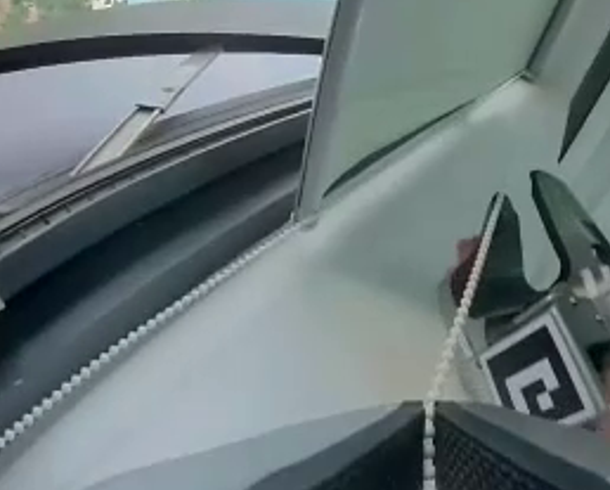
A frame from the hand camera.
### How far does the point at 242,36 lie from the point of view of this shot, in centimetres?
44.7 cm.

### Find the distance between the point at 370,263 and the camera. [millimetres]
311 mm.

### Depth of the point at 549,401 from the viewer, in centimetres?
13.6 cm.

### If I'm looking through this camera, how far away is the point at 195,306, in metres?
0.261 m.

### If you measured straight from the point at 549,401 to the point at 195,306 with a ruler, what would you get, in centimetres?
23.1 cm.

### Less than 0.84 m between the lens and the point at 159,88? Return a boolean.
True

